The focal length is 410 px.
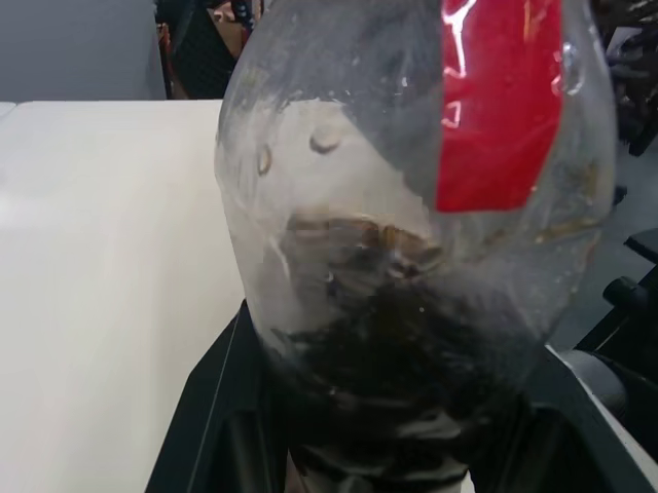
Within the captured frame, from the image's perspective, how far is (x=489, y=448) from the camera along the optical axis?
0.210 ft

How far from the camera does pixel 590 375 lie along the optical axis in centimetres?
33.4

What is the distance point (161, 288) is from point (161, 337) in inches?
1.40

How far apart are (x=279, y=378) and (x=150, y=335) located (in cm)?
16.0

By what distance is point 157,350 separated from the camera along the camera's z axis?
0.193m

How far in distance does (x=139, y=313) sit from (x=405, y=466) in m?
0.185

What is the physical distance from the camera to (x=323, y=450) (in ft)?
0.207

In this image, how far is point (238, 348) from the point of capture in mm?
66

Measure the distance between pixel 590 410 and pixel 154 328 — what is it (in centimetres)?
19.3

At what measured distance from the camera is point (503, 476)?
6.3cm

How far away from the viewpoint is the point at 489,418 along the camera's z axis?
0.202ft

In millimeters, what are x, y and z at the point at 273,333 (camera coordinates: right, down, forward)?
(-8, 13, 62)

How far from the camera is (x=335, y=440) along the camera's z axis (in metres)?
0.062

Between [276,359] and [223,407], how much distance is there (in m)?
0.010

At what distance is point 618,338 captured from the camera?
1.728ft

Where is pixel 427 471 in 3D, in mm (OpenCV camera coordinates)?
(16, 35, 63)

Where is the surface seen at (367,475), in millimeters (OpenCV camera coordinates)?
(6, 36, 63)
